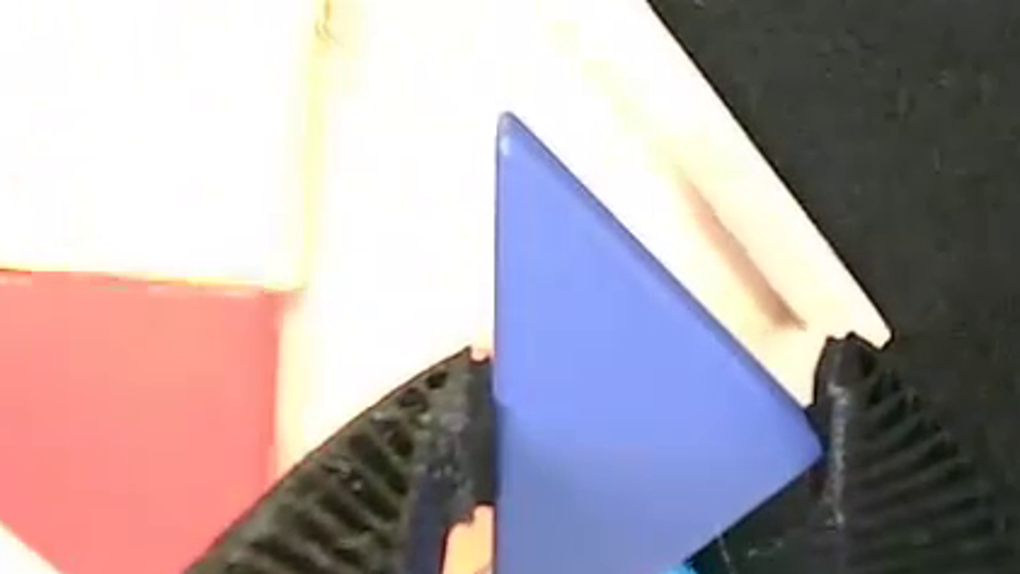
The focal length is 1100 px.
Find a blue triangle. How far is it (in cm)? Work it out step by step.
Location: (643, 434)
Edges: (495, 404), (793, 404)
Apparent size = 793 - 495 = 298 px
True size ≈ 3.4 cm
Depth = focal length * true size / apparent size = 1100 * 3.4 / 298 = 12.6 cm
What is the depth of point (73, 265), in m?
0.144
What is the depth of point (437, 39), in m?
0.149
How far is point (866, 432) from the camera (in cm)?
11.3
